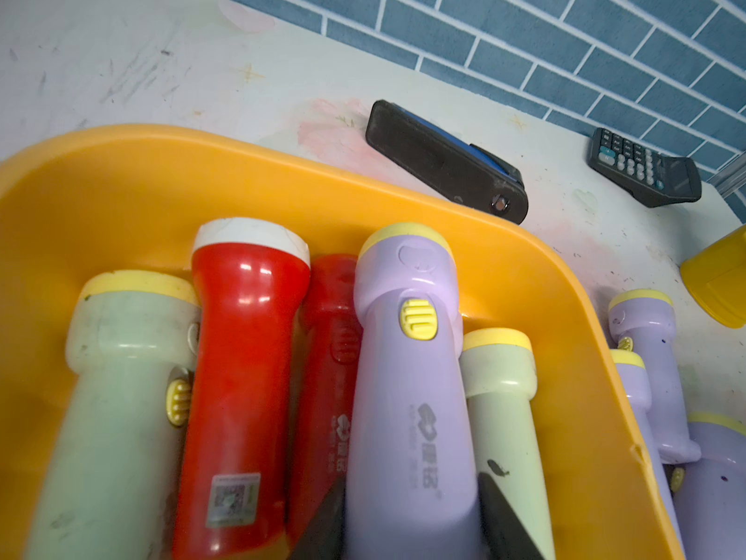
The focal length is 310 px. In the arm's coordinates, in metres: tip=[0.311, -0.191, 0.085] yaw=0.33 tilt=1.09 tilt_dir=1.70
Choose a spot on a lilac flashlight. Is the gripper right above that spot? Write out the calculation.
Lilac flashlight: at (406, 378)
Going straight down, the gripper lands at: (413, 477)
Gap right in the image: about -0.008 m
Gap up in the image: about 0.023 m
Image right, in the arm's axes = (cos(yaw), sin(yaw)) = (cos(0.33), sin(0.33)) = (0.946, 0.324)
Image up, in the arm's axes = (-sin(yaw), cos(yaw)) = (-0.324, 0.946)
Move = gap right * image right + gap up * image up = -0.008 * (0.946, 0.324) + 0.023 * (-0.324, 0.946) = (-0.015, 0.019) m
New position = tip + move = (0.311, -0.191) + (-0.015, 0.019) = (0.296, -0.172) m
Length of the move = sqrt((-0.015)^2 + 0.019^2) = 0.024 m
Lined up (within 0.02 m)? 0.024 >= 0.02, so no
